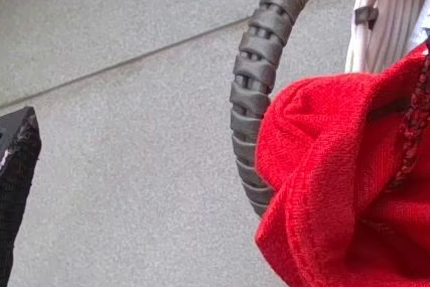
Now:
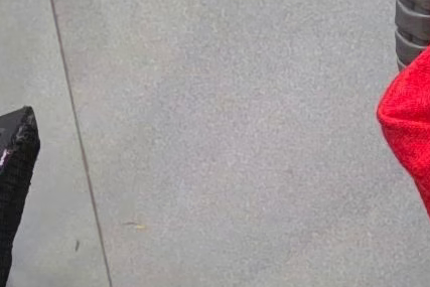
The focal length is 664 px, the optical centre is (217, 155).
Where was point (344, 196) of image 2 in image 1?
out of view
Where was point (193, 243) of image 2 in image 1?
out of view
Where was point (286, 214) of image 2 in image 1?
out of view
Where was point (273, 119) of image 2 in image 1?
[169, 259]
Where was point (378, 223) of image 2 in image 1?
out of view
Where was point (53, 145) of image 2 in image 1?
out of view
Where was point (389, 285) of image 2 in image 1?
out of view
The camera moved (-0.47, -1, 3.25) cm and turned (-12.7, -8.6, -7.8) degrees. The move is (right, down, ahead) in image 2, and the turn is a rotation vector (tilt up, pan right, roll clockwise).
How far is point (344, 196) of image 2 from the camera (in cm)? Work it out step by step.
Same point in image 1: out of view, so can't triangulate
Estimated depth ≈ 61.7 cm
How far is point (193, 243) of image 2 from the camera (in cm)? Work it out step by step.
Same point in image 1: out of view, so can't triangulate
Estimated depth ≈ 72.2 cm
